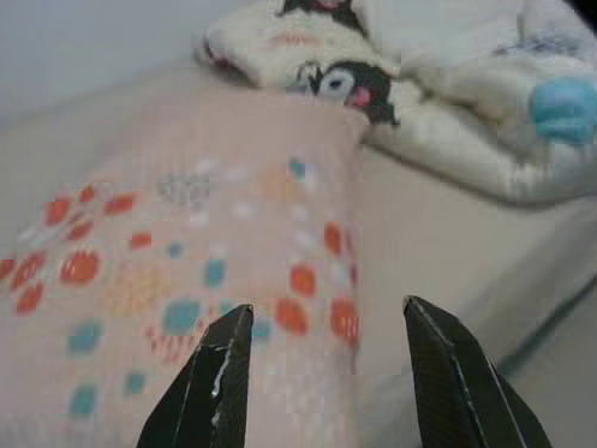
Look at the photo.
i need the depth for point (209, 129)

0.579 meters

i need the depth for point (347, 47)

0.989 meters

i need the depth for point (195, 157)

0.528 meters

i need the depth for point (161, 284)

0.395 meters

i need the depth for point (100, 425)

0.322 meters

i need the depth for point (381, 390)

0.469 meters

